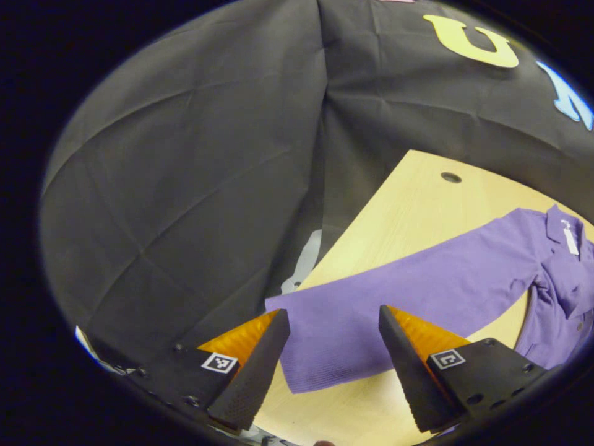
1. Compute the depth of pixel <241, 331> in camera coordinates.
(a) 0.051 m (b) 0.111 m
(b) 0.111 m
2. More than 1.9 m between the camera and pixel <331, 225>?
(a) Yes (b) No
(b) No
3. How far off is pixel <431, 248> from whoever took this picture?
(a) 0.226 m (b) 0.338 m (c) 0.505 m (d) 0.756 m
(a) 0.226 m
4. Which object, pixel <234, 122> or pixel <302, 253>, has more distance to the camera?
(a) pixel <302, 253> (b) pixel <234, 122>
(a) pixel <302, 253>
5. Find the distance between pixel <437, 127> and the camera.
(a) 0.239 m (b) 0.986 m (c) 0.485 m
(c) 0.485 m
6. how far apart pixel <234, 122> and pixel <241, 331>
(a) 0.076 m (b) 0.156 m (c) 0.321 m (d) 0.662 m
(d) 0.662 m
